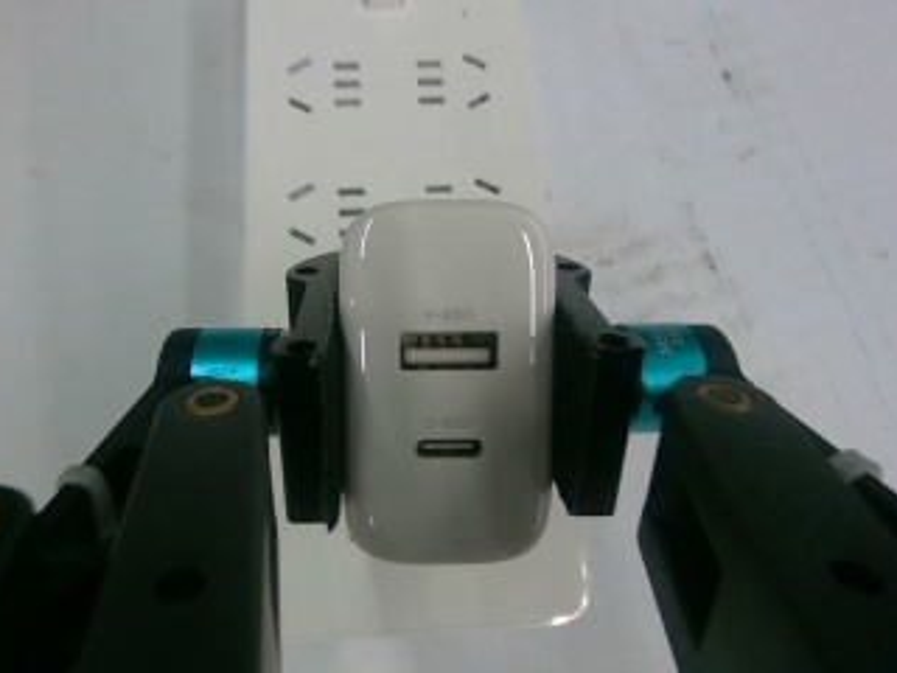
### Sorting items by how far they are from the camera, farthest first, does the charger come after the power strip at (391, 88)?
yes

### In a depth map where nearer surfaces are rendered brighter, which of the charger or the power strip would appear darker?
the power strip

